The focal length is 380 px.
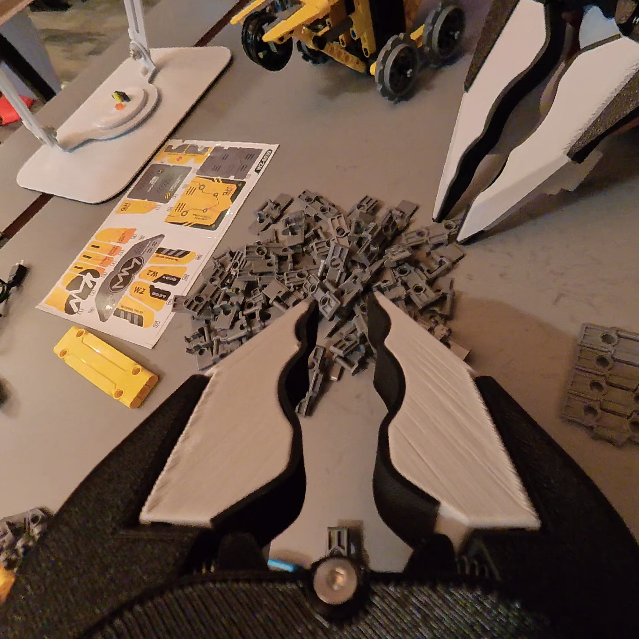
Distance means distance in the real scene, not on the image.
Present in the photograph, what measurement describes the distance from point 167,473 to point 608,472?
16.6cm

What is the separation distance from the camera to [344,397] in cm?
19.4

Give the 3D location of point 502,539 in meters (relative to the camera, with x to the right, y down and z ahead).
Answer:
(0.030, 0.036, 0.057)

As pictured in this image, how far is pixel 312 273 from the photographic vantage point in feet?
0.754

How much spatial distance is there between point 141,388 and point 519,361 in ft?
0.689

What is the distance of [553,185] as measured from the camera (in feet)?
0.599

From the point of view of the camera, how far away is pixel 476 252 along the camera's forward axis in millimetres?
213

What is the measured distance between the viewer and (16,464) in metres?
0.239

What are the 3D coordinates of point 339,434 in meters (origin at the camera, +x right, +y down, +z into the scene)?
(0.011, 0.059, 0.185)

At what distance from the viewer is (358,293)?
0.664ft

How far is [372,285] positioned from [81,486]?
0.163 metres

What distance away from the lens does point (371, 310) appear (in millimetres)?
132

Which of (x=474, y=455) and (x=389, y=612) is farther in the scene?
(x=474, y=455)

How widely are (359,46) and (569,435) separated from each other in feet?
1.094

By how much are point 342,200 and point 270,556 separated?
0.218m

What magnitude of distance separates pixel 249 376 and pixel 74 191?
372 millimetres

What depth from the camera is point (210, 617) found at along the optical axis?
0.154ft

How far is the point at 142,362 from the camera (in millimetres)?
249

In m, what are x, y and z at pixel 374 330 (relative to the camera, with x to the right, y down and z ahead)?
(0.020, 0.004, 0.132)
